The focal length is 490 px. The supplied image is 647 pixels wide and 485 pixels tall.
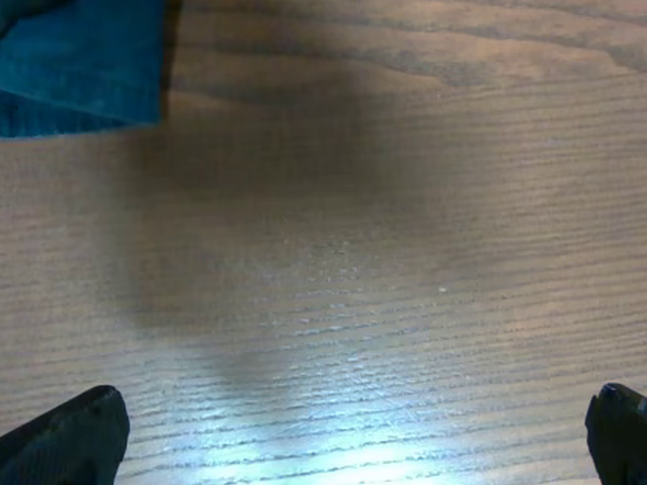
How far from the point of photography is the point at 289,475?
7.44 inches

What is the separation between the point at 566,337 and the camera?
0.201 metres

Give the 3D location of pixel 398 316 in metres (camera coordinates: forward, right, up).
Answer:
(0.195, 0.030, -0.030)

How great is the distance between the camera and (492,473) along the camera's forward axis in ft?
0.643

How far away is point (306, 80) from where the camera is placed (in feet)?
0.641

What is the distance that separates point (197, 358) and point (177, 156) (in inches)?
3.02

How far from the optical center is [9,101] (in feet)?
0.566

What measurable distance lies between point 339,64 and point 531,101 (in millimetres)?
84

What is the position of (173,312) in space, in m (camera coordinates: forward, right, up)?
(0.188, -0.056, -0.026)

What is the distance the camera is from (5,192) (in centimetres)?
18.4

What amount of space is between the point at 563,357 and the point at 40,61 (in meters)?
0.224

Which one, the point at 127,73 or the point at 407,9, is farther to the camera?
the point at 407,9

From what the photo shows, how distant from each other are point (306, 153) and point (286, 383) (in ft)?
0.293

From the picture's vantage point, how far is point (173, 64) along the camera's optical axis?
19.1cm

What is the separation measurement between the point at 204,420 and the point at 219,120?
11.4 cm

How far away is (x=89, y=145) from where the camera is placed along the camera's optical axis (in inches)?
7.38

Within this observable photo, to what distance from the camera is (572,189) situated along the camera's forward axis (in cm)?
20.4

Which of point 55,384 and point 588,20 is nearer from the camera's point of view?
point 55,384

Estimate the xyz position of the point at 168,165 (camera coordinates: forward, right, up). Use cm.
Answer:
(19.0, -5.8, 2.9)

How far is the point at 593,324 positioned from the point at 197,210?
17.1 centimetres
